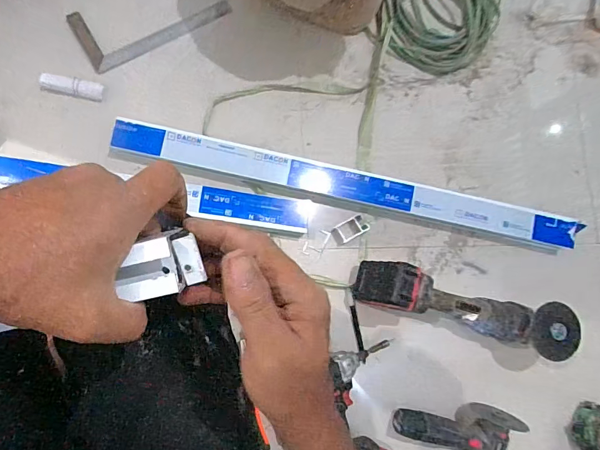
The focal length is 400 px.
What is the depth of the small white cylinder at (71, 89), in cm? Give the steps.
Edges: (38, 80), (104, 93)
Actual size ≈ 12.8 cm
Size in pixels = √((104 - 38)² + (93 - 80)²) = 67 px
Distance from the camera = focal length · actual size / size in pixels = 400 · 12.8 / 67 = 76.4 cm
